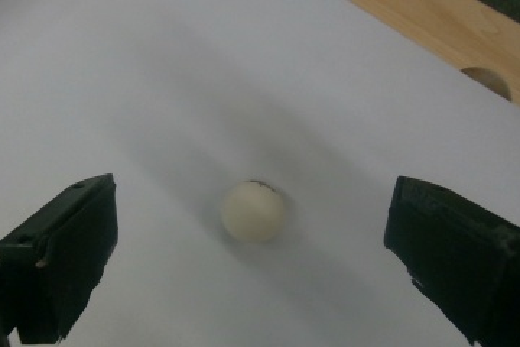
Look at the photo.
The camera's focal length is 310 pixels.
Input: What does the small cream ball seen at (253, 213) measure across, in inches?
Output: About 1.6 in across.
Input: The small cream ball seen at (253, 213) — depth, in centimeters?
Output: Approximately 18.6 cm.
